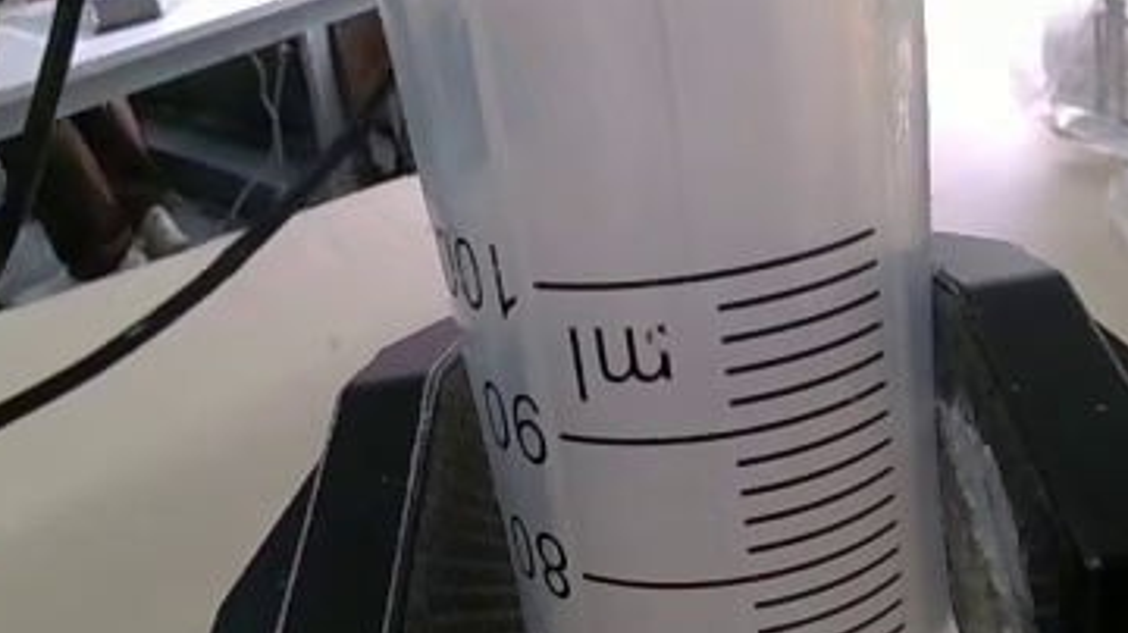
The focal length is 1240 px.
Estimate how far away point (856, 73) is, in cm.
7.4
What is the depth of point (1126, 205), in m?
0.453
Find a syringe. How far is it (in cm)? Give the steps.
Location: (672, 427)
Opposite edges: (431, 205), (925, 179)
Apparent size = √((925 − 431)² + (205 − 179)²) = 495 px
True size ≈ 3.2 cm
Depth = focal length × true size / apparent size = 1240 × 3.2 / 495 = 8.0 cm
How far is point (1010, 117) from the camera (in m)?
0.574
